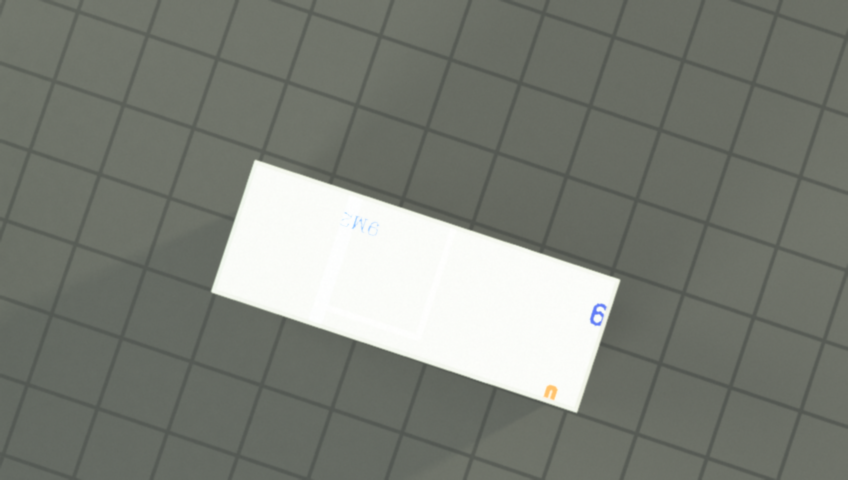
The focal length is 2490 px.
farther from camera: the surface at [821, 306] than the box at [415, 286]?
Yes
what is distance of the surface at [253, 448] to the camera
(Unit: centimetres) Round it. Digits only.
55
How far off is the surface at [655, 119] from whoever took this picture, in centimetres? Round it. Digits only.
55
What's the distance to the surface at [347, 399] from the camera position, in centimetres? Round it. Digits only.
55
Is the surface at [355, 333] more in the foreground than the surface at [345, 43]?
Yes
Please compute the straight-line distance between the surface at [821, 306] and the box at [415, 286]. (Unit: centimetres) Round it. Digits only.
13
